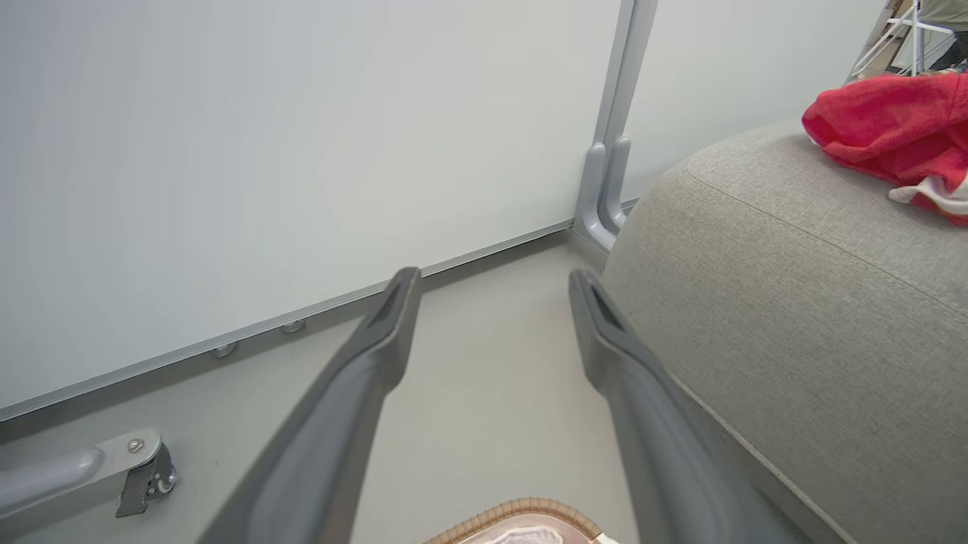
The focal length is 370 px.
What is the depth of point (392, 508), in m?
0.414
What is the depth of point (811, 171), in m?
0.341
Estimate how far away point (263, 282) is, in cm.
48.2
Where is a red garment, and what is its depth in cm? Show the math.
Position in the image: (885, 123)
Endpoints: (885, 75), (885, 179)
Span in pixels = 179 - 75 = 104 px
Physical span ~ 9.0 cm
Depth = focal length * physical span / span in pixels = 370 * 9.0 / 104 = 32.0 cm
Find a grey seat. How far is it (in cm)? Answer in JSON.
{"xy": [788, 280], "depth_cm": 30.5}
